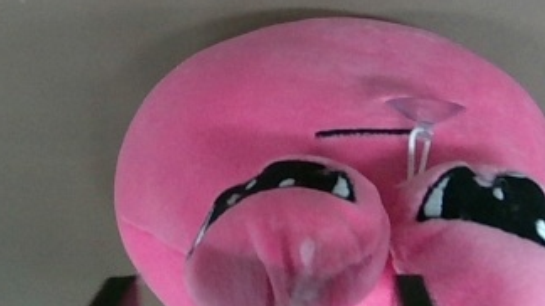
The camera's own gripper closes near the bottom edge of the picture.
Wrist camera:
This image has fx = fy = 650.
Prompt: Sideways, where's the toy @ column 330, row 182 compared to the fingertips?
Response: right: 1.7 centimetres

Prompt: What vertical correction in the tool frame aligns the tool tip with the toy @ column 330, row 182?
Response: up: 2.8 centimetres

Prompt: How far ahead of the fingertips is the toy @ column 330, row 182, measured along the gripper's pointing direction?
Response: roughly 1.2 centimetres

